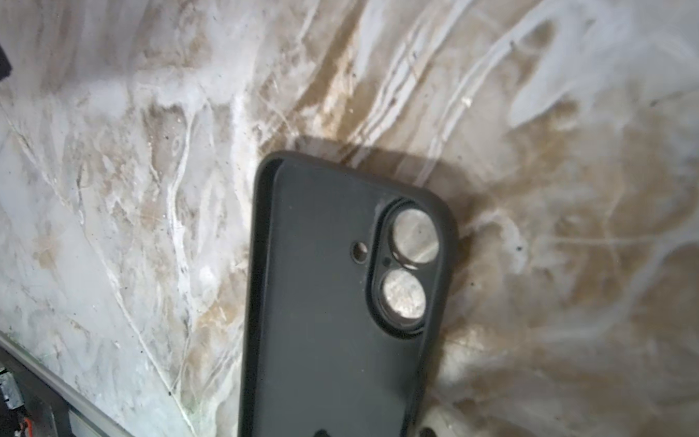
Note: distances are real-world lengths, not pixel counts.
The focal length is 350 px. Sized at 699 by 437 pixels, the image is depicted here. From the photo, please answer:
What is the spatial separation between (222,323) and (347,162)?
0.319 ft

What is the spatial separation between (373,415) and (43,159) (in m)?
0.267

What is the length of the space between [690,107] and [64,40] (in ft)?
0.892

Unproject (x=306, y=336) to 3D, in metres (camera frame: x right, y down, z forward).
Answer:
(-0.016, 0.043, 0.132)

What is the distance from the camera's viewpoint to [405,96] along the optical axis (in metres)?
0.100

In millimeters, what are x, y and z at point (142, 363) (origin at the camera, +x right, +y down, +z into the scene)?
(-123, 82, 213)

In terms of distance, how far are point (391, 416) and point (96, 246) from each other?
20.6 cm

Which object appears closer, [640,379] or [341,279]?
[640,379]

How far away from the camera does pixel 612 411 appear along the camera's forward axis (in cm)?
7.7

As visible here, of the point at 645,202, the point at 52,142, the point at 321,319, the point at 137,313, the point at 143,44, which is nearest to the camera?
the point at 645,202

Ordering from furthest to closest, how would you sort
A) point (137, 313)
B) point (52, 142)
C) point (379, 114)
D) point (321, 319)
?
point (52, 142) > point (137, 313) > point (321, 319) > point (379, 114)

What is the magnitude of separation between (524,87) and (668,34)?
0.027m

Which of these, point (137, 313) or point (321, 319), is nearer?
point (321, 319)

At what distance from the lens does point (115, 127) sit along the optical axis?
0.192 m

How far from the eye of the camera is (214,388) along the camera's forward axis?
0.566 feet

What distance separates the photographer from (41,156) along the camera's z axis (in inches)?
9.92

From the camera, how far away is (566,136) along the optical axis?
0.078m

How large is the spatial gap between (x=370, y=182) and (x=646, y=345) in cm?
7.9

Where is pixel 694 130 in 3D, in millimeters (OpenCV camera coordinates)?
(69, -16, 66)

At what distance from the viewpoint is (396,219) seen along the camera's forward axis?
10.5 cm

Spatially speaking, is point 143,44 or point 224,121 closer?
point 224,121

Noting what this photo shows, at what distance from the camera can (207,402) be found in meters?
0.177

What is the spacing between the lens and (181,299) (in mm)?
178
